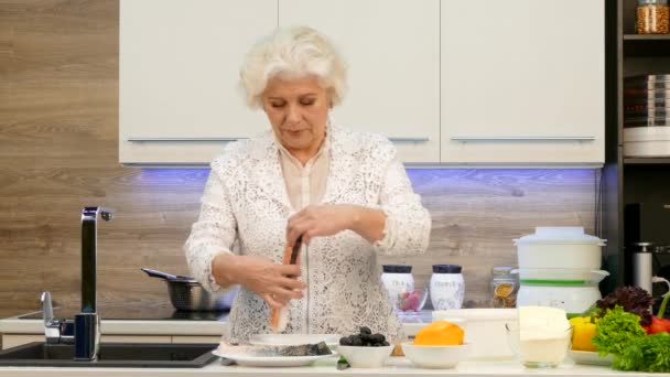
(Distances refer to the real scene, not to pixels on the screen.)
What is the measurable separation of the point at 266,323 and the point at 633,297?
3.02 feet

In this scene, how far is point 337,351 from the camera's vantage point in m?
2.13

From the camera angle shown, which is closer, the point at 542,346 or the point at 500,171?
the point at 542,346

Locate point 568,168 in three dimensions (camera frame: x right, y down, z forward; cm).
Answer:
(85, -7, 379)

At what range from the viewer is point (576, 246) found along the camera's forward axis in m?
3.52

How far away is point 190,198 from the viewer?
4.02 meters

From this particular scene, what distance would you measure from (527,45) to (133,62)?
1.36m

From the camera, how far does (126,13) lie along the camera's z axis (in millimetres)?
3627

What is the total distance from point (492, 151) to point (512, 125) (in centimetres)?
11

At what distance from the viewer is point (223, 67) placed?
11.9ft

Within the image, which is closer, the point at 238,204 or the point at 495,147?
the point at 238,204

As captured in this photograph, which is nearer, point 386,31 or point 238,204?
point 238,204

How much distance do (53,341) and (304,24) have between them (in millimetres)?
1627

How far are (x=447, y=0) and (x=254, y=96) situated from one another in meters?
1.26

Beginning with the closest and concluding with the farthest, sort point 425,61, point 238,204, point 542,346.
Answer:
point 542,346
point 238,204
point 425,61

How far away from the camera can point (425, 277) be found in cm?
394

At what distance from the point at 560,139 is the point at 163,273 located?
4.80 feet

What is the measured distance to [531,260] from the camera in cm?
355

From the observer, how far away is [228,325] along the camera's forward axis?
2.67m

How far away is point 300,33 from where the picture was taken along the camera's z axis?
8.30ft

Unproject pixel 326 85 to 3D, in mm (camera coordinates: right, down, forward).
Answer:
(-20, -251, 2527)

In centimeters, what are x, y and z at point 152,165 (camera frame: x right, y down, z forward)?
(-66, -8, 377)

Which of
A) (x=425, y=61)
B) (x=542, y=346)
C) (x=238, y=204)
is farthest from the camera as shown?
(x=425, y=61)
